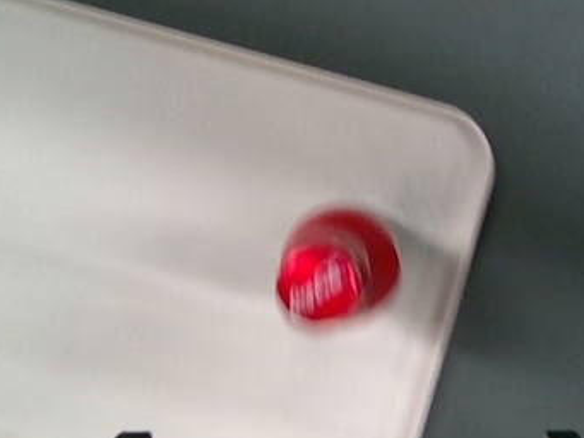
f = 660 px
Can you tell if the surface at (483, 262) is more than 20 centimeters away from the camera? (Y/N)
Y
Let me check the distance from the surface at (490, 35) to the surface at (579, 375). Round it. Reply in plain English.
Straight-line distance, the surface at (490, 35) to the surface at (579, 375): 21 centimeters.
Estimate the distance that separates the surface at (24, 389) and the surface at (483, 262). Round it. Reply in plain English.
The distance separating the surface at (24, 389) and the surface at (483, 262) is roughly 28 centimeters.
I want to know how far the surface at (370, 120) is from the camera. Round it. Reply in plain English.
The distance between the lens and the surface at (370, 120) is 38 centimeters.
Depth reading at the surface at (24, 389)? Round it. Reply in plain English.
From where the picture was taken, the surface at (24, 389) is about 42 centimeters away.
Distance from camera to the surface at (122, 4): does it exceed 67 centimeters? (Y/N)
N
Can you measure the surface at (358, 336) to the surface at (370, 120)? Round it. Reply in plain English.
As the crow flies, the surface at (358, 336) to the surface at (370, 120) is 13 centimeters.
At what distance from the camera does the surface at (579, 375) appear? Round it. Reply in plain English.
The camera depth at the surface at (579, 375) is 37 centimeters.
